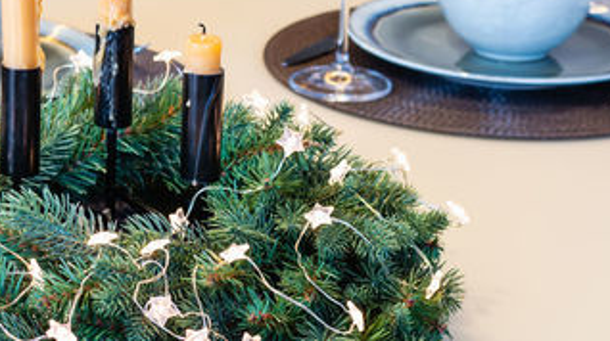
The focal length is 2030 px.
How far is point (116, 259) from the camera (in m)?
1.268
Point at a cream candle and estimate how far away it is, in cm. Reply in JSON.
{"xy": [20, 4], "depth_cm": 130.2}
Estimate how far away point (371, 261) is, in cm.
131.5
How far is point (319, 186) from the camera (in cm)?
138.0
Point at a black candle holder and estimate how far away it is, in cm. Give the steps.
Position in the image: (114, 98)
Endpoints: (110, 211), (116, 29)
Size in pixels = √((116 − 110)² + (211 − 29)²) = 182 px
Physical size ≈ 12.1 cm
Depth = focal length × physical size / size in pixels = 2030 × 12.1 / 182 = 135.0 cm
